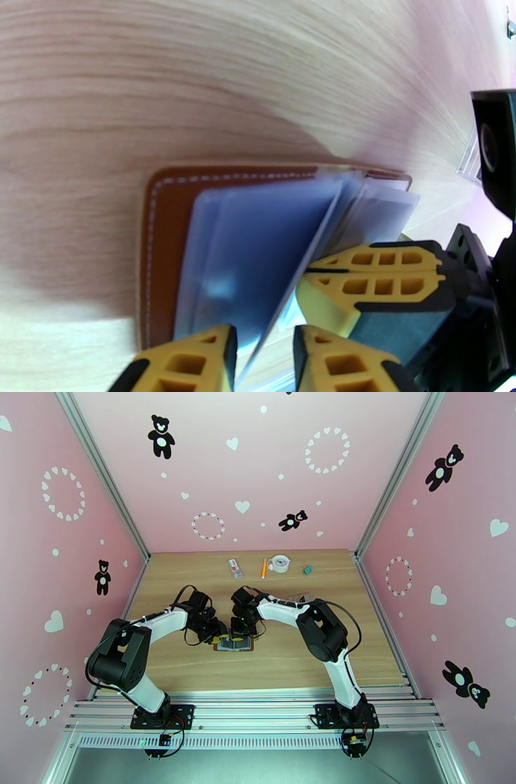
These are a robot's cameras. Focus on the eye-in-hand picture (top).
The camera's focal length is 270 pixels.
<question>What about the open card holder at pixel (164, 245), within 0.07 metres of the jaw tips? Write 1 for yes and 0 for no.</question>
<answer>1</answer>
